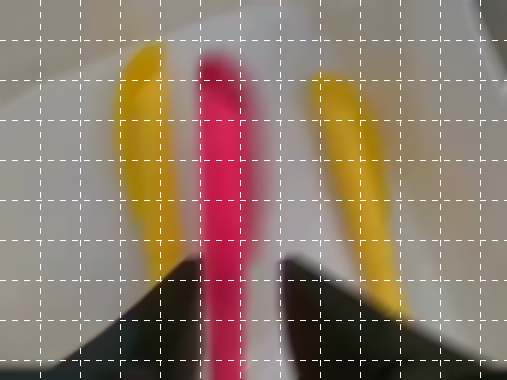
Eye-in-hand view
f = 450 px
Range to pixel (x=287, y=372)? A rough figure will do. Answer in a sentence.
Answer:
Pixel (x=287, y=372) lies at roughly 15 cm from the camera.
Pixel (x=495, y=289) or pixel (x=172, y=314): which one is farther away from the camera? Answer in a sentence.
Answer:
Given pixel (x=495, y=289) and pixel (x=172, y=314), the farther one from the lens is pixel (x=495, y=289).
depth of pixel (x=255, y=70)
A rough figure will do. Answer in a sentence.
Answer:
Measured from the camera, pixel (x=255, y=70) is 15 cm away.
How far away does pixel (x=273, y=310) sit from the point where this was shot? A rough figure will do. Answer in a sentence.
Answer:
Measured from the camera, pixel (x=273, y=310) is 15 cm away.
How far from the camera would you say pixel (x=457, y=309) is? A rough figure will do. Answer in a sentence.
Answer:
The z-distance from the camera to pixel (x=457, y=309) is 16 cm.
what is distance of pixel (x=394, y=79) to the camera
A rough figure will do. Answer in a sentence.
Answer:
Pixel (x=394, y=79) lies at roughly 14 cm from the camera.
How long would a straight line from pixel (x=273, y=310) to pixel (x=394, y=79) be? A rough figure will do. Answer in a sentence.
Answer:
The estimated distance from pixel (x=394, y=79) to pixel (x=273, y=310) is 8 cm.
